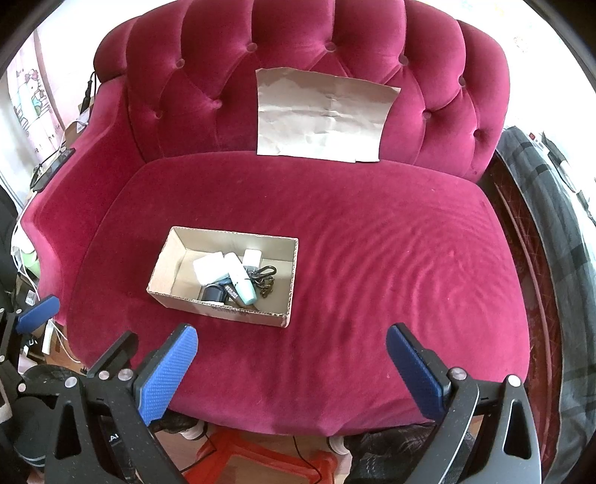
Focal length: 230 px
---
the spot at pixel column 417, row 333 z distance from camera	323 millimetres.
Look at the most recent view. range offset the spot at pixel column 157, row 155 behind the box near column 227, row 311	287 millimetres.
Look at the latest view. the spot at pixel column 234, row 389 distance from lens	276 millimetres.
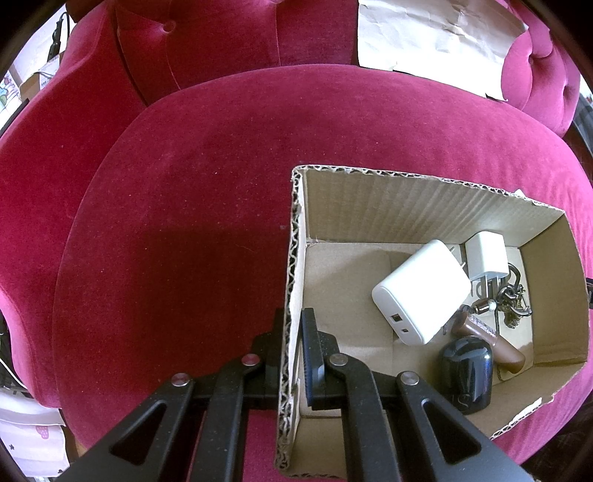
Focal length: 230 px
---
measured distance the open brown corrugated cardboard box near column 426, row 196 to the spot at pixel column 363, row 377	86 millimetres.
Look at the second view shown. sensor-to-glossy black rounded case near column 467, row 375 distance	82 millimetres.
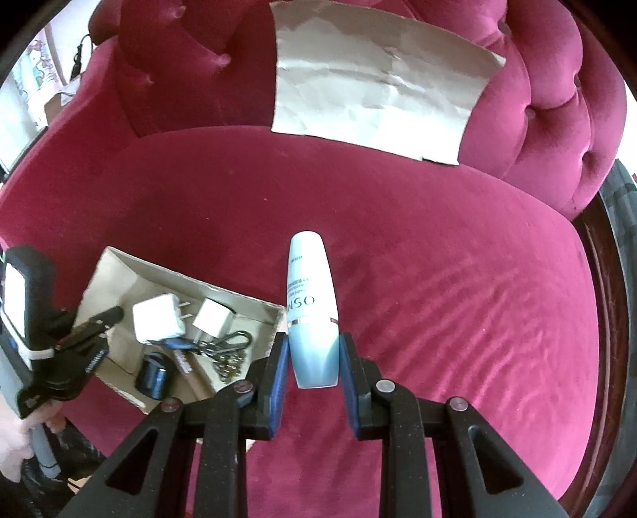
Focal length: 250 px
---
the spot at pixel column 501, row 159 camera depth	302 millimetres.
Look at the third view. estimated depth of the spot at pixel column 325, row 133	340 millimetres.
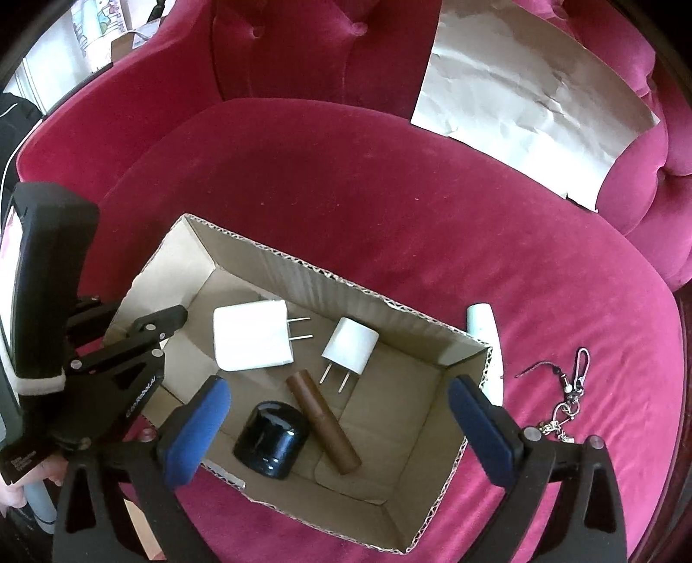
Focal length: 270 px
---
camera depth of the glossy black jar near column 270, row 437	133 millimetres.
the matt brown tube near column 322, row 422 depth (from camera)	154 millimetres.
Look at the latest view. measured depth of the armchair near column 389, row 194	241 millimetres.
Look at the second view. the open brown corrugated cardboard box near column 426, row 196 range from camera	95 millimetres.
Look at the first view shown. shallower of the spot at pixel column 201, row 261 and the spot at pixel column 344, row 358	The spot at pixel column 344, row 358.
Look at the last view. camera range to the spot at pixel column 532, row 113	217 millimetres.
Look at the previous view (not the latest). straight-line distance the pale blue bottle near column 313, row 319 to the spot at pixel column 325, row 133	333 millimetres.
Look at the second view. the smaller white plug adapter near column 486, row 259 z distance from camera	111 millimetres.
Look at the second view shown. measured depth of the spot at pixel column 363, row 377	69 millimetres.
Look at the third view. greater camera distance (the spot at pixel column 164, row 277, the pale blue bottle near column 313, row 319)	The spot at pixel column 164, row 277.
